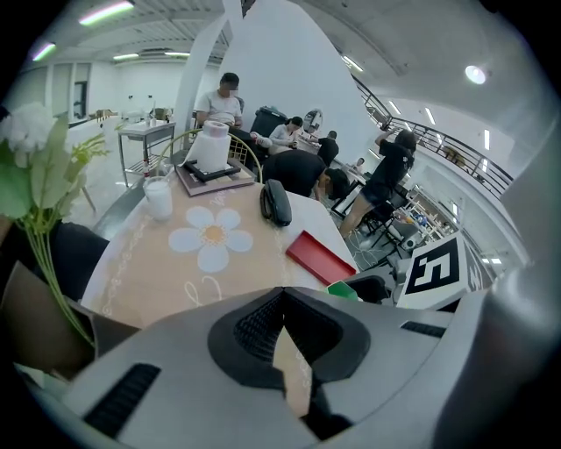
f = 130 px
From the camera, how far is the spot at pixel (230, 211)? [m] A rough figure will do.
0.3

How much distance separates the camera from the spot at pixel (270, 296)? [m] A rough figure will do.
0.1

What's the camera depth reading for the spot at pixel (354, 139)? [m] A rough figure will do.
3.0

Please compute the straight-line distance between the spot at pixel (354, 139) and the spot at pixel (391, 227). [m] A rough figure will do.
2.7

